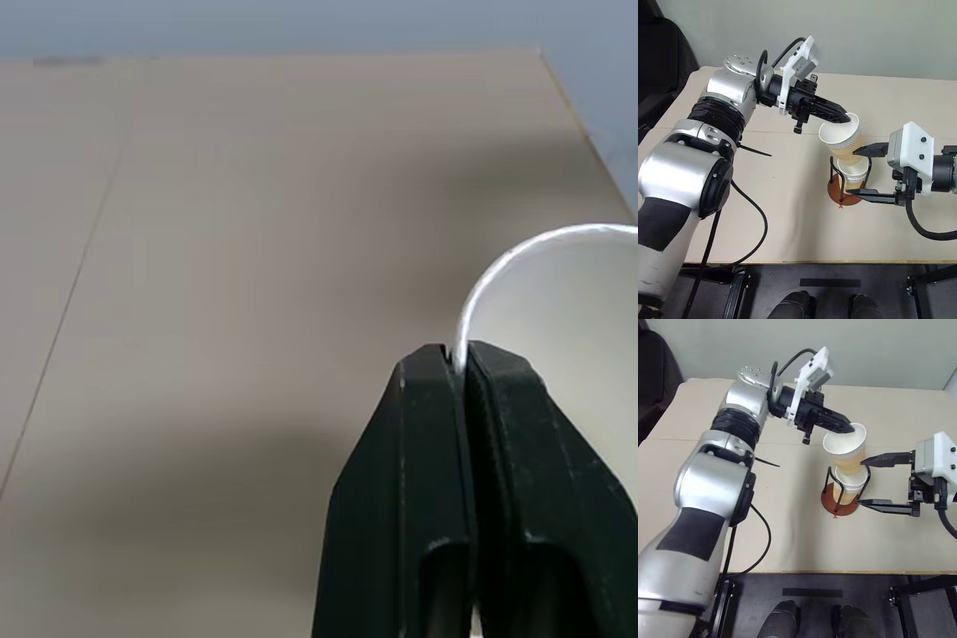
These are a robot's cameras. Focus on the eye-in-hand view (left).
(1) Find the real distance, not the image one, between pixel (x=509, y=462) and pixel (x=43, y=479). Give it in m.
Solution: ~0.319 m
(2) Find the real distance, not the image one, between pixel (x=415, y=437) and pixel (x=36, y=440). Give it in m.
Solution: ~0.327 m
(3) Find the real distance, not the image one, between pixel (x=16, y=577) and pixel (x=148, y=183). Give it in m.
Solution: ~0.299 m
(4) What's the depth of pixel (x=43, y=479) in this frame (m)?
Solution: ~0.331 m
